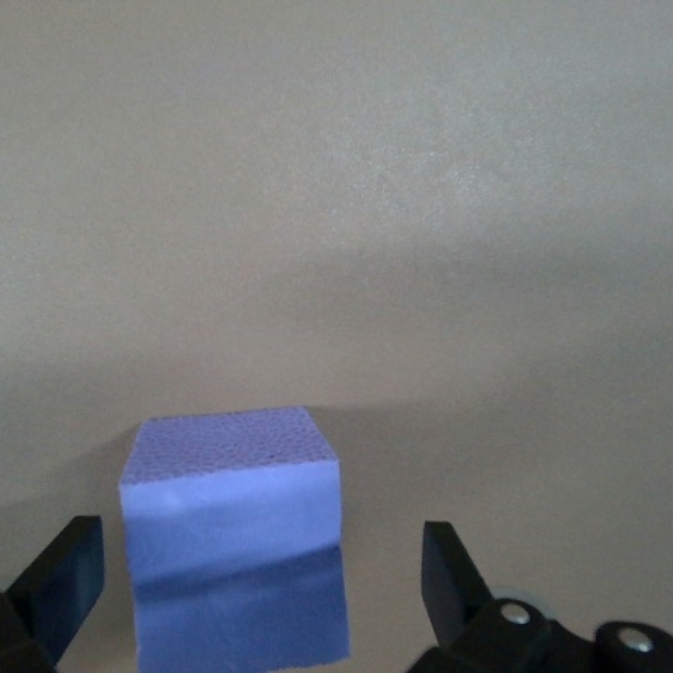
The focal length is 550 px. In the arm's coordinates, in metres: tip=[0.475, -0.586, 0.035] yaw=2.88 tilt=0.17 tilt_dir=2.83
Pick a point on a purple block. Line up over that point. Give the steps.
Purple block: pixel (233, 551)
Going straight down, the gripper lands at: (263, 547)
Error right in the picture ≈ -0.009 m
Error up in the picture ≈ 0.010 m
Picture right, in the arm's axes = (cos(yaw), sin(yaw)) = (cos(2.88), sin(2.88)) = (-0.966, 0.259)
Picture up, in the arm's axes = (-sin(yaw), cos(yaw)) = (-0.259, -0.966)
Move = error right × picture right + error up × picture up = -0.009 × (-0.966, 0.259) + 0.010 × (-0.259, -0.966) = (0.006, -0.012) m
Goal = tip + move = (0.475, -0.586) + (0.006, -0.012) = (0.481, -0.598) m
Length of the move = √(0.006² + (-0.012)²) = 0.013 m
Lined up before the move (within 0.02 m)? 0.013 < 0.02, so yes
